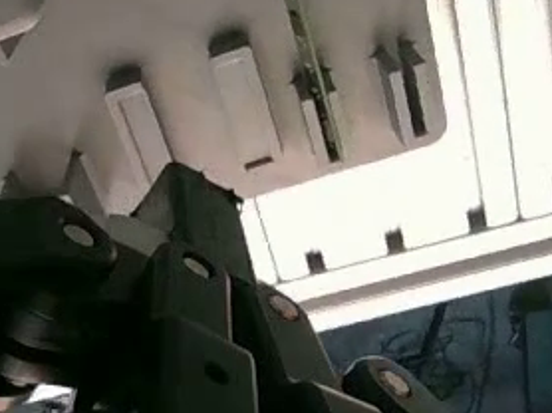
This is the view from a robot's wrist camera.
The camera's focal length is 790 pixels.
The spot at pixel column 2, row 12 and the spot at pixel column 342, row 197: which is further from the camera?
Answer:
The spot at pixel column 342, row 197.
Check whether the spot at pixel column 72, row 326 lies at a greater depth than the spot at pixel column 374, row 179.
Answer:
no
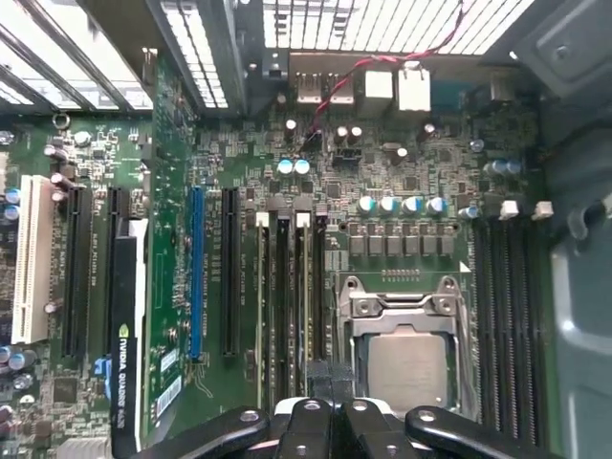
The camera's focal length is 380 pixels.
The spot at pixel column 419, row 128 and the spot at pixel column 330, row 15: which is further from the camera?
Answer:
The spot at pixel column 419, row 128.
